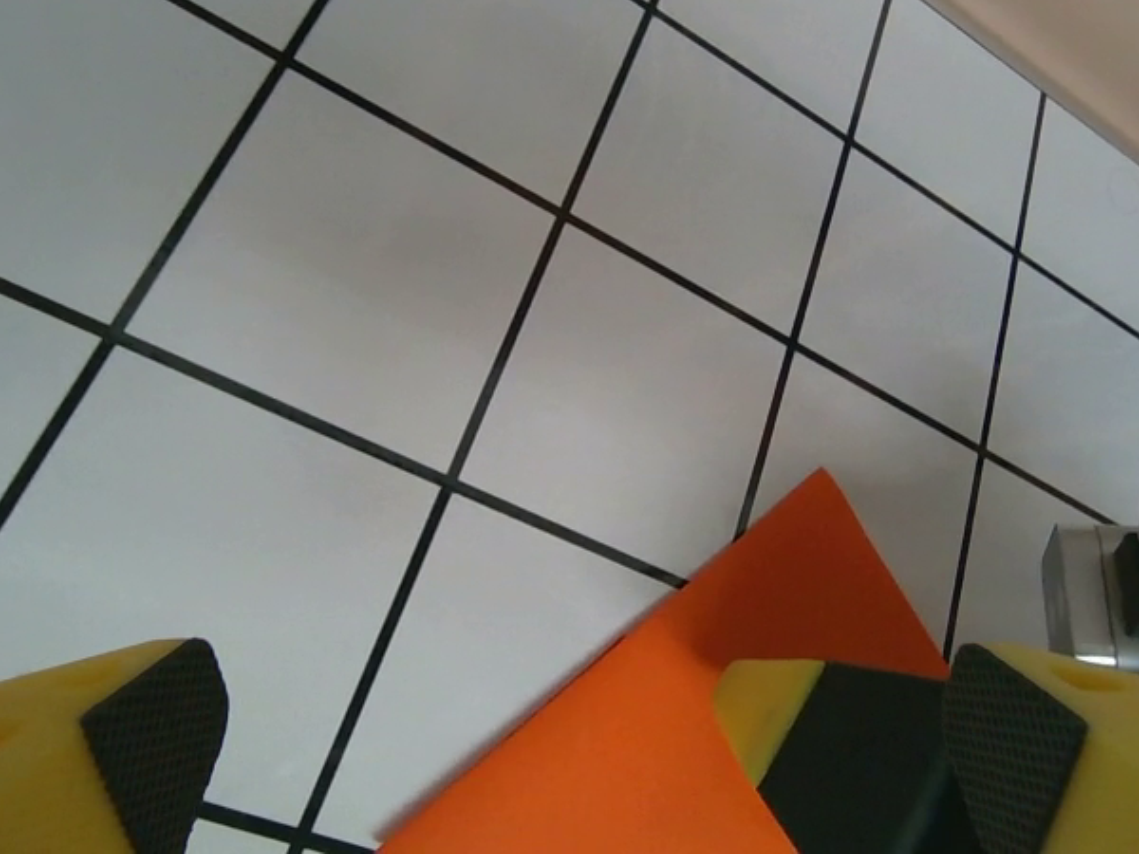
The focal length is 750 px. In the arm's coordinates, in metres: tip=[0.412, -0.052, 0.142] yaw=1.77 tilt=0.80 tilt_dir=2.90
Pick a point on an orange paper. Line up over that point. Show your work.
Orange paper: pixel (621, 767)
Going straight down, the gripper lands at: (395, 627)
Offset right in the picture ≈ 0.071 m
Offset up in the picture ≈ -0.042 m
Picture right, in the arm's axes = (cos(yaw), sin(yaw)) = (cos(1.77), sin(1.77)) = (-0.198, 0.980)
Picture up, in the arm's axes = (-sin(yaw), cos(yaw)) = (-0.980, -0.198)
Move = offset right · picture right + offset up · picture up = 0.071 · (-0.198, 0.980) + (-0.042) · (-0.980, -0.198) = (0.027, 0.078) m
New position = tip + move = (0.412, -0.052) + (0.027, 0.078) = (0.439, 0.026) m
Length of the move = √(0.027² + 0.078²) = 0.083 m
Lined up before moving (within 0.02 m)? 0.083 ≥ 0.02, so no
